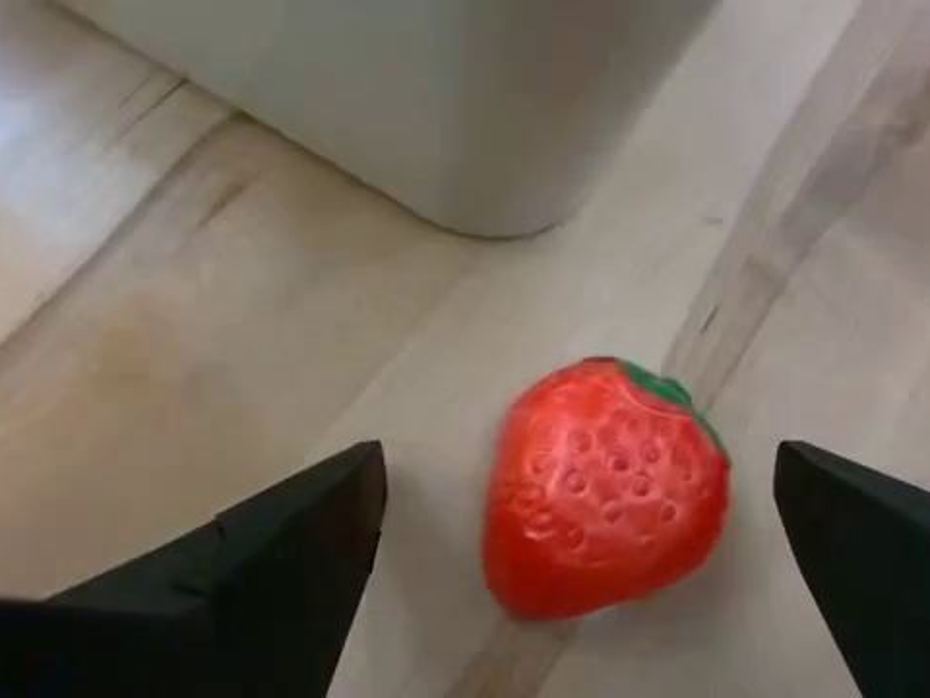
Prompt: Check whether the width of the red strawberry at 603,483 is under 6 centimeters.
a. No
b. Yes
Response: b. Yes

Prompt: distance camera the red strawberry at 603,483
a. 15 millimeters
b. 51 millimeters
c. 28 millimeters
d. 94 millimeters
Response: d. 94 millimeters

